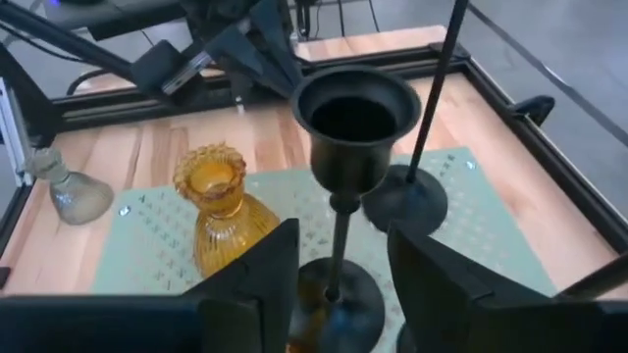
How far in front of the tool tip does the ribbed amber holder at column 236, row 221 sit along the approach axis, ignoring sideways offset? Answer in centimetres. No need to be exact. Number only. 8
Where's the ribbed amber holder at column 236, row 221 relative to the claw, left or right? left
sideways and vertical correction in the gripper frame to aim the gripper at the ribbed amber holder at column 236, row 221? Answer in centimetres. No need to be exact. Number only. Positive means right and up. [-6, -4]
